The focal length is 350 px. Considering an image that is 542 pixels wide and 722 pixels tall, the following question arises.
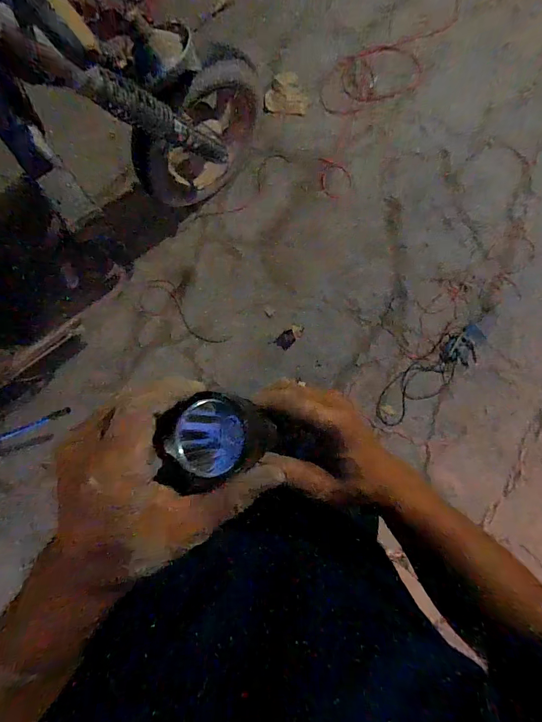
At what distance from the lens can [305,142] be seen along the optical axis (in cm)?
127.8

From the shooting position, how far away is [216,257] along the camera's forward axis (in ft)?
4.288

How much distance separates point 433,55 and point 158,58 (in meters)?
0.875

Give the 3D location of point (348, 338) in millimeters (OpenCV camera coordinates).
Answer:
(274, -79, 1251)

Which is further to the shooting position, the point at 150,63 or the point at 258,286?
the point at 258,286

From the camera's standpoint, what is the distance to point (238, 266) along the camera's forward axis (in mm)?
1329

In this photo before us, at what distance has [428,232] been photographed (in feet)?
4.069

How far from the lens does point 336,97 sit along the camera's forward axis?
3.973ft

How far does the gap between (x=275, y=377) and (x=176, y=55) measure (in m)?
0.921

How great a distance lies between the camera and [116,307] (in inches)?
46.40

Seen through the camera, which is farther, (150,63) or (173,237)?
(173,237)

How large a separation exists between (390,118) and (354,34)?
26.9 cm

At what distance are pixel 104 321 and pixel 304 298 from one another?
2.279 feet

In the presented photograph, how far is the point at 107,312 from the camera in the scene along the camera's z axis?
116.4cm

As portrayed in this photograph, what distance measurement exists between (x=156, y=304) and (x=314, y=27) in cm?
104.5

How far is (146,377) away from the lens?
126.8 cm

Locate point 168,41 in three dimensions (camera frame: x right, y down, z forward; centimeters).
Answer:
(-20.7, -65.1, 71.8)

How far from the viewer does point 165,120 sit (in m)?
0.797

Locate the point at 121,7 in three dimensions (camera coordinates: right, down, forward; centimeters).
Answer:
(-26.5, -62.9, 62.8)

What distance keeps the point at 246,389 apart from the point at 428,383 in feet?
2.115
